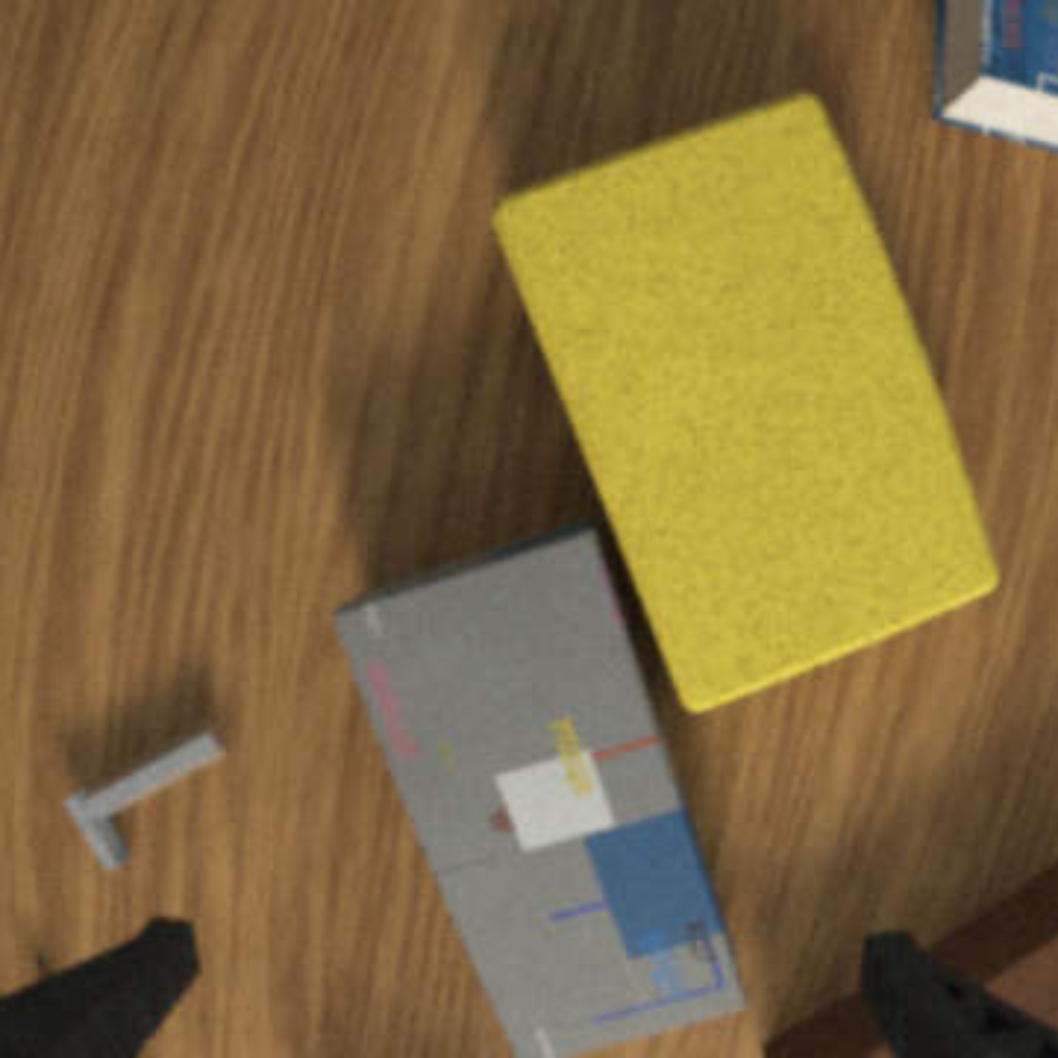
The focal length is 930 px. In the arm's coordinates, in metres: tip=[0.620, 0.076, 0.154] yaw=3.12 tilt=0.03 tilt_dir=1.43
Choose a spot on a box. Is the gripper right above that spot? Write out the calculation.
Box: at (545, 792)
Spot straight below the gripper: (546, 789)
Offset right in the picture ≈ 0.000 m
Offset up in the picture ≈ 0.000 m
Picture right, in the arm's axes = (cos(yaw), sin(yaw)) = (cos(3.12), sin(3.12)) = (-1.000, 0.022)
Picture up, in the arm's axes = (-sin(yaw), cos(yaw)) = (-0.022, -1.000)
Move = offset right × picture right + offset up × picture up = 0.000 × (-1.000, 0.022) + 0.000 × (-0.022, -1.000) = (0.000, 0.000) m
New position = tip + move = (0.620, 0.076) + (0.000, 0.000) = (0.620, 0.076) m
Distance to move = √(0.000² + 0.000²) = 0.000 m
Lined up (within 0.02 m)? 0.000 < 0.02, so yes
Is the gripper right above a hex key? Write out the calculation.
Hex key: at (139, 786)
Spot straight below the gripper: (546, 789)
Offset right in the picture ≈ -0.100 m
Offset up in the picture ≈ -0.011 m
Picture right, in the arm's axes = (cos(yaw), sin(yaw)) = (cos(3.12), sin(3.12)) = (-1.000, 0.022)
Picture up, in the arm's axes = (-sin(yaw), cos(yaw)) = (-0.022, -1.000)
Move = offset right × picture right + offset up × picture up = -0.100 × (-1.000, 0.022) + (-0.011) × (-0.022, -1.000) = (0.100, 0.009) m
New position = tip + move = (0.620, 0.076) + (0.100, 0.009) = (0.720, 0.085) m
Distance to move = √(0.100² + 0.009²) = 0.100 m
Lined up (within 0.02 m)? 0.100 ≥ 0.02, so no
